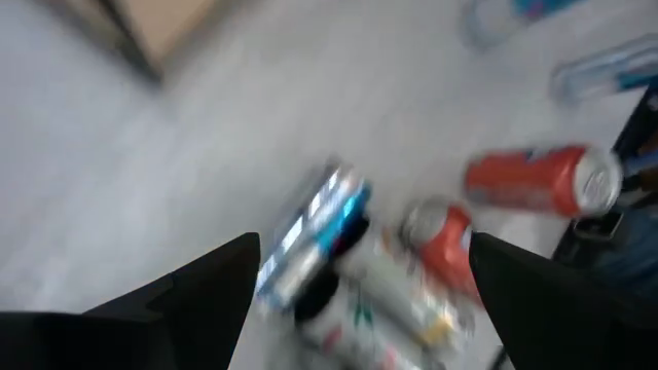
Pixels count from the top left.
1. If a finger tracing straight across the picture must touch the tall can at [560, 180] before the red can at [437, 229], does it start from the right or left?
right
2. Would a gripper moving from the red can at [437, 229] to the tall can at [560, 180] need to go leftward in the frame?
no
